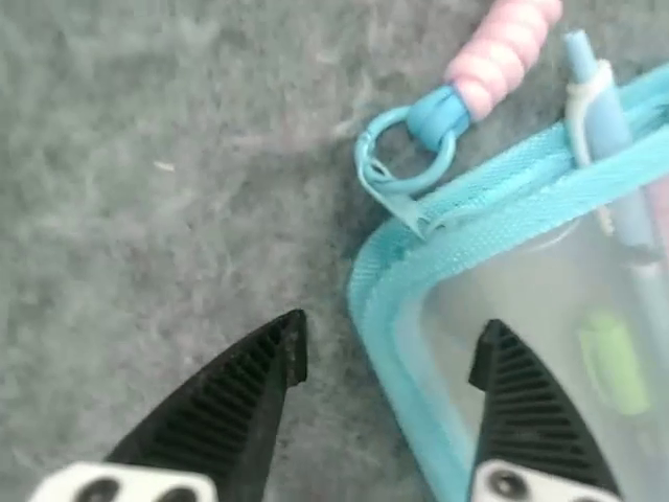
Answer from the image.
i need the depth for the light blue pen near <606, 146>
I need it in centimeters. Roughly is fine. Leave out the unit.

13

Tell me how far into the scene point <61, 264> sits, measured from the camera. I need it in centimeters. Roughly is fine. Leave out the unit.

10

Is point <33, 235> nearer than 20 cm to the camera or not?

yes

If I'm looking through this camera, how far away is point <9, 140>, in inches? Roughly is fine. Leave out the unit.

4

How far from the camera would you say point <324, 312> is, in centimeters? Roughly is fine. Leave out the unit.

12

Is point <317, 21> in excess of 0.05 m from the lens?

yes

